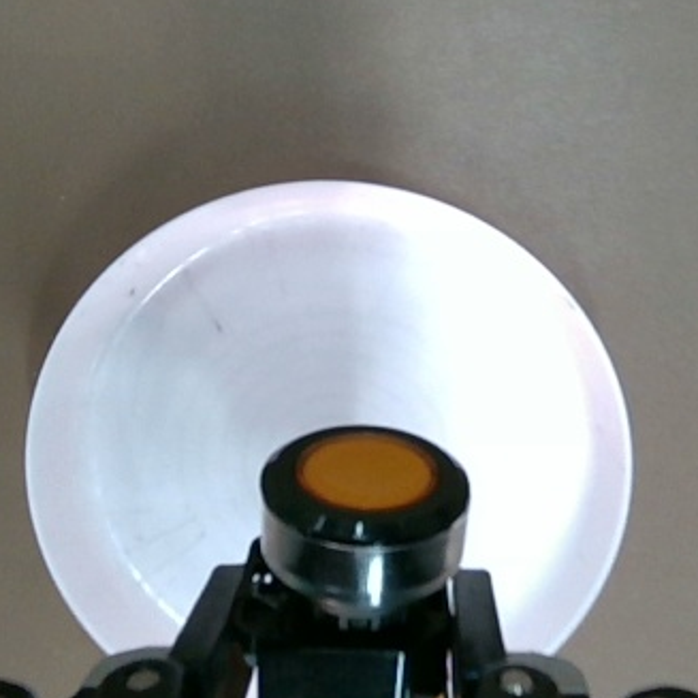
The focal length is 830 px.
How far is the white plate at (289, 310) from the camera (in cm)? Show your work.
Physical size ≈ 17.9 cm
Edges: (30, 417), (626, 417)
Apparent size = 626 - 30 = 596 px
Depth = focal length × physical size / apparent size = 830 × 17.9 / 596 = 24.9 cm
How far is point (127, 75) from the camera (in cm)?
23.8
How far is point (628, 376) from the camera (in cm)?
26.6
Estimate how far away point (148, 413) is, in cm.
25.4
